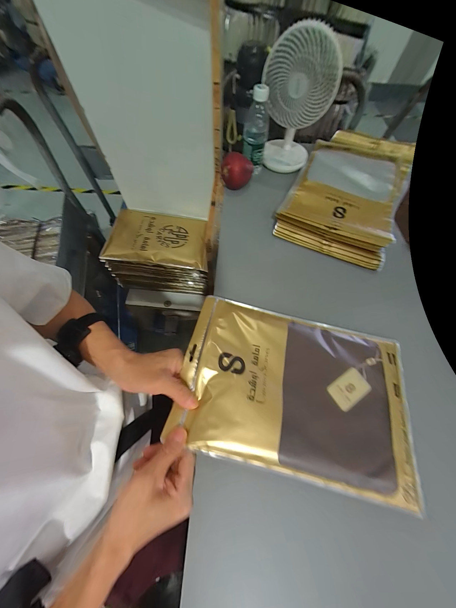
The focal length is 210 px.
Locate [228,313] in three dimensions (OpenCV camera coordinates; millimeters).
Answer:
(1, 17, 370)

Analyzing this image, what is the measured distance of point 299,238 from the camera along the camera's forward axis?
0.481 m

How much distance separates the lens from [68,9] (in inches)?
14.23

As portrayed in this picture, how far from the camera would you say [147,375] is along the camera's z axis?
0.940ft

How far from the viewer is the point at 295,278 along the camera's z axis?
491mm

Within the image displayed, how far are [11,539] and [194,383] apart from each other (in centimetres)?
22.2

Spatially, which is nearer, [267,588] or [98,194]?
[267,588]

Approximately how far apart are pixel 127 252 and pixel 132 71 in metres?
0.426

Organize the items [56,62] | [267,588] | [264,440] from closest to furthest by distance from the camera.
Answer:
[264,440]
[267,588]
[56,62]

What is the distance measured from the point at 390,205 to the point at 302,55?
1.250ft

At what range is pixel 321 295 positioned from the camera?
0.474 m

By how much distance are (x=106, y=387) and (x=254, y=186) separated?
0.589 metres

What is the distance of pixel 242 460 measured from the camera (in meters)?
0.274

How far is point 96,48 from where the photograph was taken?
1.293 ft

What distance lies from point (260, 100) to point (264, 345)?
1.780 ft

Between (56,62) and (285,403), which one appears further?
(56,62)

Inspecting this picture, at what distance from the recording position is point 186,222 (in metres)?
0.785

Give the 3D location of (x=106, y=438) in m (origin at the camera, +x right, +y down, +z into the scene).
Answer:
(-0.172, 0.191, 0.296)

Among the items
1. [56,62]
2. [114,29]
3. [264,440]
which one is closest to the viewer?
[264,440]

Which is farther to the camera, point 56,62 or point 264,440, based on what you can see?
point 56,62

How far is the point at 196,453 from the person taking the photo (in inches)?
10.67

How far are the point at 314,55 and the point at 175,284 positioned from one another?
672 mm

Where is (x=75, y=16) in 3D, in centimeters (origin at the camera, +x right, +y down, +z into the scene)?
(-26.7, -50.2, 36.4)
